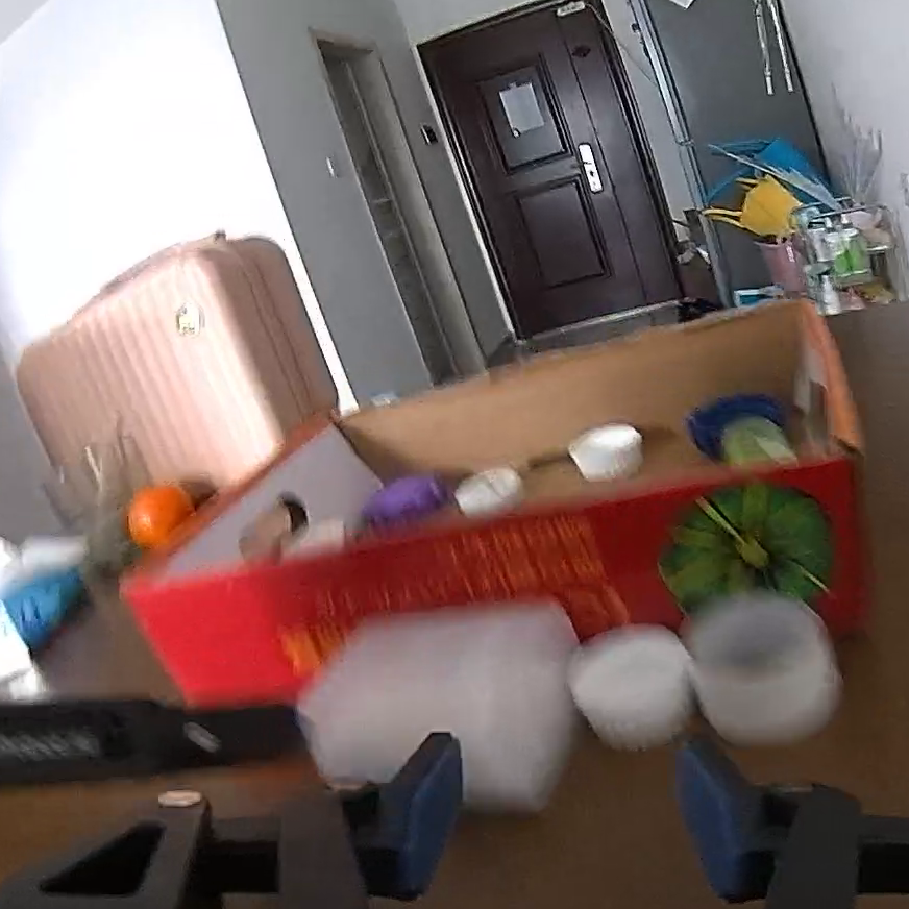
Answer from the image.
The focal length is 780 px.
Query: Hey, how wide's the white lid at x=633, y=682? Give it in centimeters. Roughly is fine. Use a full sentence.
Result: The breadth of the white lid at x=633, y=682 is about 4 cm.
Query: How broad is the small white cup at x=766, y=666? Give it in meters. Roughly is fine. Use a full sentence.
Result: For the small white cup at x=766, y=666, the width is 0.04 m.
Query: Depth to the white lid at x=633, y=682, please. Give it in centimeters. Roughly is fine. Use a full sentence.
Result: The z-distance from the camera to the white lid at x=633, y=682 is 24 cm.
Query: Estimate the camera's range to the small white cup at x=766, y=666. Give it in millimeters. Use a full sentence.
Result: The distance from the camera to the small white cup at x=766, y=666 is 215 mm.
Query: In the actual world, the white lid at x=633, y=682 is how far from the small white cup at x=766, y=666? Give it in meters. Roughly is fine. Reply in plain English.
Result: Straight-line distance, the white lid at x=633, y=682 to the small white cup at x=766, y=666: 0.04 m.
